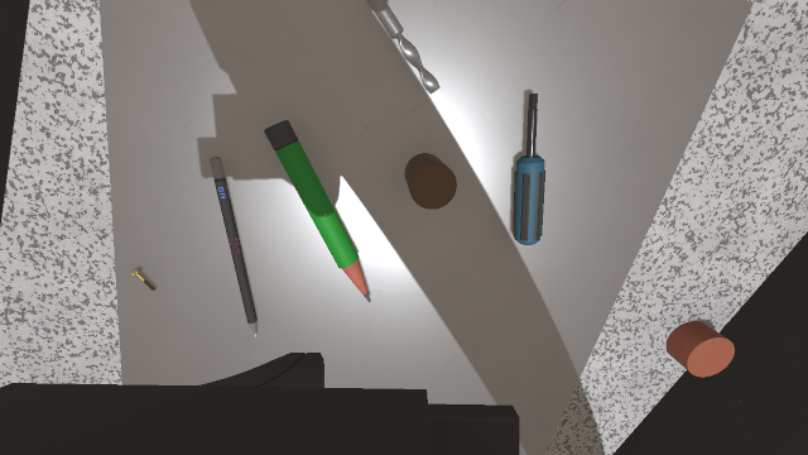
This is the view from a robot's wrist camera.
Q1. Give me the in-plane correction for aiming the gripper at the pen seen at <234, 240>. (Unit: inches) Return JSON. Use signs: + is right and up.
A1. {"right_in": -3.5, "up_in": 1.6}

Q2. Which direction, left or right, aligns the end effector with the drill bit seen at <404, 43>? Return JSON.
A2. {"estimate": "right"}

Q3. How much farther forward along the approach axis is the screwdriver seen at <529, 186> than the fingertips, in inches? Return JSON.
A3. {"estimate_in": 4.4}

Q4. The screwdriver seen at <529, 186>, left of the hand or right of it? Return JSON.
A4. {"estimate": "right"}

